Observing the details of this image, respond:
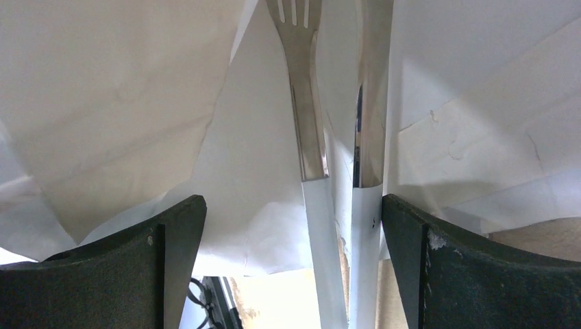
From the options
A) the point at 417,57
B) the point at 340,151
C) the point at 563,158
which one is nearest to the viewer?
the point at 563,158

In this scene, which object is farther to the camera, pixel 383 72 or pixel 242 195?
pixel 242 195

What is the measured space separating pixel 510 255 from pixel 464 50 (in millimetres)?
77

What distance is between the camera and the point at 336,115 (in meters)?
0.14

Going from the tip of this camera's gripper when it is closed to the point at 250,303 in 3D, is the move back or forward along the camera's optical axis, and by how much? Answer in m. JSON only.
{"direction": "forward", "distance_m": 0.161}

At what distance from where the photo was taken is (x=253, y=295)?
302 mm

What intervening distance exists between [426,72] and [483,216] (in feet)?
0.20

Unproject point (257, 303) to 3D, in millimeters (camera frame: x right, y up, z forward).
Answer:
(-39, -136, 297)

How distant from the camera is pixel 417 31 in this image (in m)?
0.12

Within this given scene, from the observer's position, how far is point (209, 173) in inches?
6.06

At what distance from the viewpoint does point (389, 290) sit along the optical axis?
0.497 ft

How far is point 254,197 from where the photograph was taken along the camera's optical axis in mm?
160

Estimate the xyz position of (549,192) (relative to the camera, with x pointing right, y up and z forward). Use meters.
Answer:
(0.082, -0.008, 0.094)

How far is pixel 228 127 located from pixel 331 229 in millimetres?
74

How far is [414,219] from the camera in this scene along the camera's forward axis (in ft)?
0.36

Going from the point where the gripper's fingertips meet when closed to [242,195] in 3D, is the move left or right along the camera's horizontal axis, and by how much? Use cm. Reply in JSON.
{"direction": "left", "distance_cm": 2.7}

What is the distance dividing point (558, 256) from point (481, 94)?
5.9 cm

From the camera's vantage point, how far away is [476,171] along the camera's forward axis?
4.38 inches

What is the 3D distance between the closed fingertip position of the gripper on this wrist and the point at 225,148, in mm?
44

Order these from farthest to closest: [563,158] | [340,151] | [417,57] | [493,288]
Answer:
1. [340,151]
2. [417,57]
3. [563,158]
4. [493,288]

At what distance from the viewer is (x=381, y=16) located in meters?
0.12

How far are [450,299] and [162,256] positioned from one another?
0.302ft

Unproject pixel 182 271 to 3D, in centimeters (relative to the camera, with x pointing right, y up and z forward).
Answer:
(-4.6, -4.2, 11.9)

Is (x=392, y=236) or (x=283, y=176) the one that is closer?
(x=392, y=236)

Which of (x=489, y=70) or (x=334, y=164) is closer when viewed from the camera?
(x=489, y=70)

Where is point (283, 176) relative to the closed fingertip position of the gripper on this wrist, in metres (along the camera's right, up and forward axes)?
(-0.005, 0.012, 0.006)

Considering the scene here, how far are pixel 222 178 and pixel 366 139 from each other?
76 millimetres
